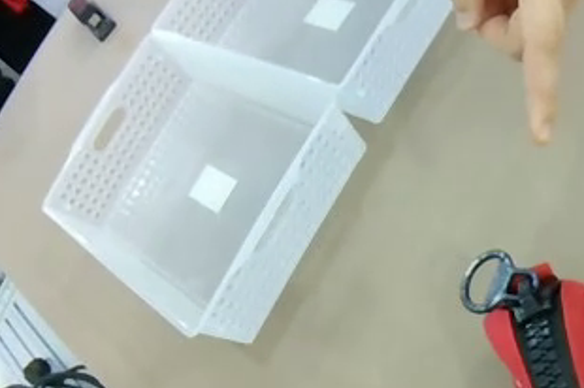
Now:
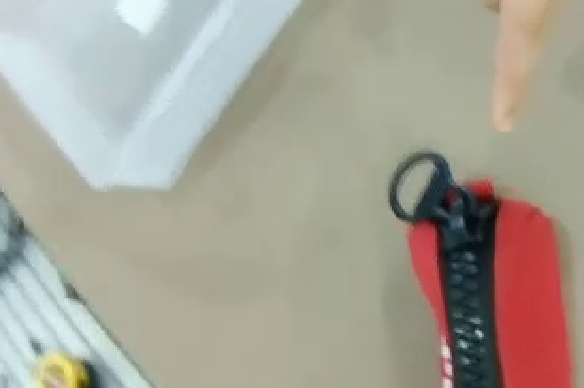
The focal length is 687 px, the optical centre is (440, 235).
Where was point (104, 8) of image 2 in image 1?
[177, 195]
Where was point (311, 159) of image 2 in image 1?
[386, 294]
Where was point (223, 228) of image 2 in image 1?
[310, 370]
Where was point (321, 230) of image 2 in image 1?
[403, 355]
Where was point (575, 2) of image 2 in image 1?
out of view
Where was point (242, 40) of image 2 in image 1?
[310, 197]
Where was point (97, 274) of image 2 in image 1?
out of view
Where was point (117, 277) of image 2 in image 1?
out of view
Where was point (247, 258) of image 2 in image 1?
out of view
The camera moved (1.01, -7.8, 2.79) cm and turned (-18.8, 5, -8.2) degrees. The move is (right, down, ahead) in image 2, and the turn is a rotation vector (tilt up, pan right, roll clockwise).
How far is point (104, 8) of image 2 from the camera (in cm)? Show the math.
In image 1: (177, 195)
Lens distortion: too large to triangulate
Depth by eye: about 53.7 cm
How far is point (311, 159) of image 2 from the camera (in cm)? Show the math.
In image 1: (386, 294)
Lens distortion: small
With the camera's turn undone = (386, 294) rotated by (18.8, -5, 8.2) degrees = (331, 52)
Disparity in y = 52 - 159 = -107 px
Pixels from centre = 52 - 235 = -183 px
Depth = (focal length * move down - pixels from centre * move ahead) / disparity = (687 * (-7.8) - (-183) * 2.79) / (-107) = (-5358.6 - (-510.57)) / (-107) = -4848.03 / (-107) = 45.3 cm
